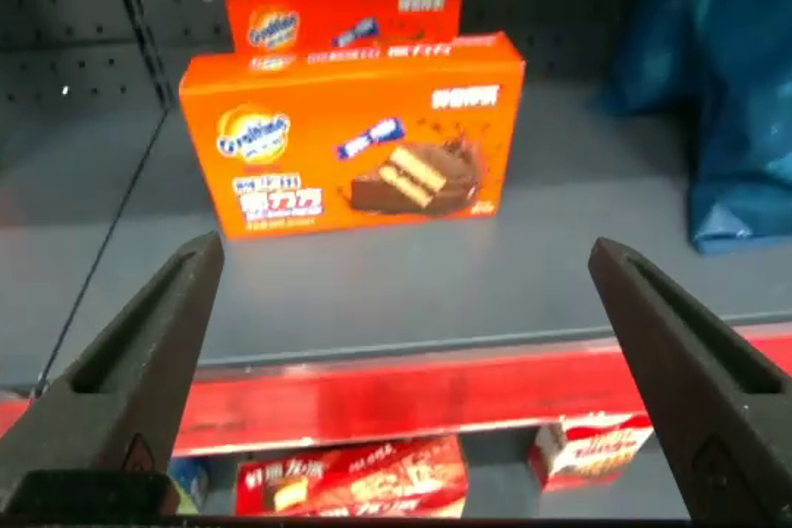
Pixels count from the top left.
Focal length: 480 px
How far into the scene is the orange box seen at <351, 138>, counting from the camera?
10.3 in

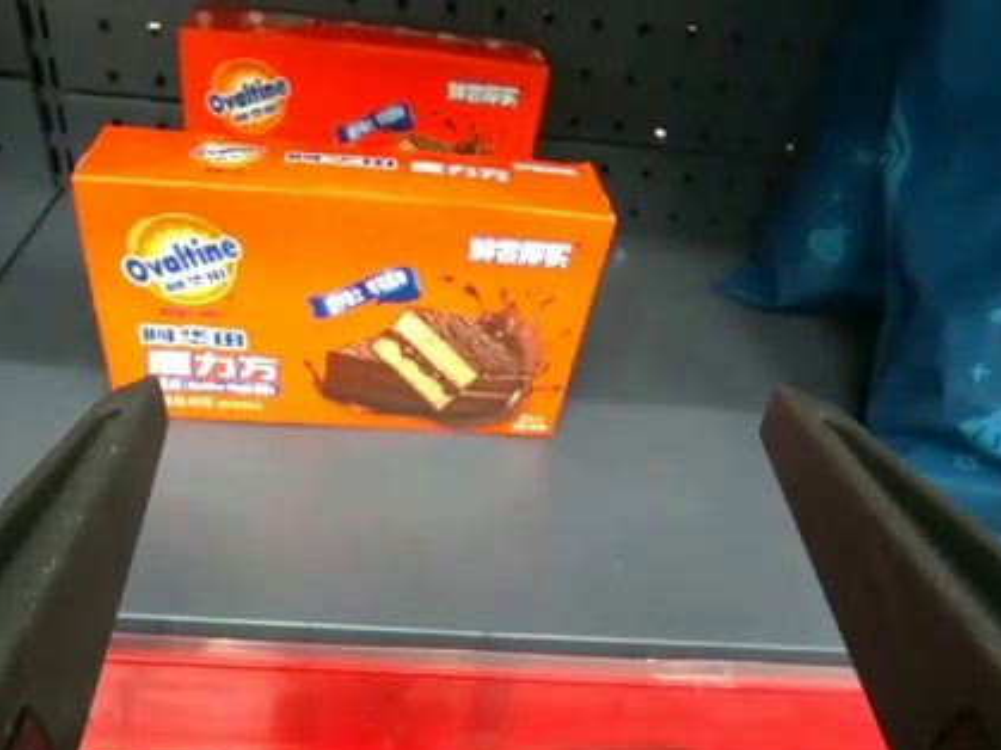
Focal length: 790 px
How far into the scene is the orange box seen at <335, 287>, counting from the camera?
10.6 in

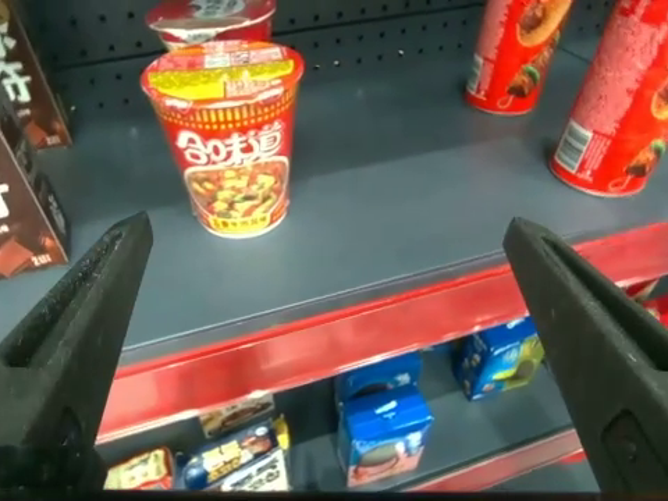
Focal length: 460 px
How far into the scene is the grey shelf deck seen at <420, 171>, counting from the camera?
14.6 in

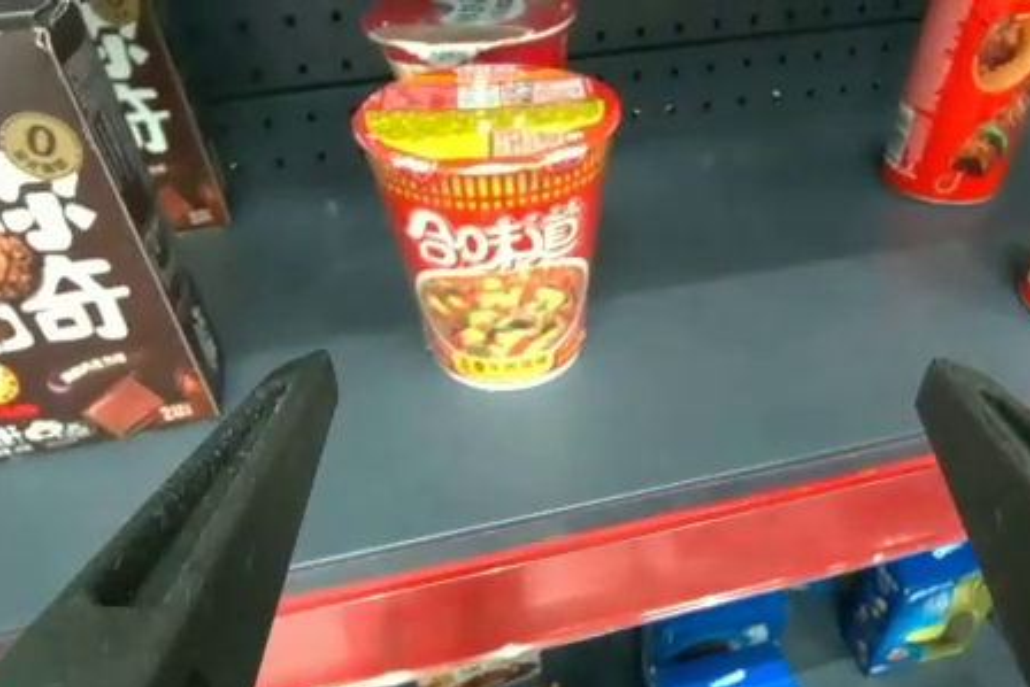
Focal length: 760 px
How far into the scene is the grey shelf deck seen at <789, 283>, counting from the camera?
14.9 in

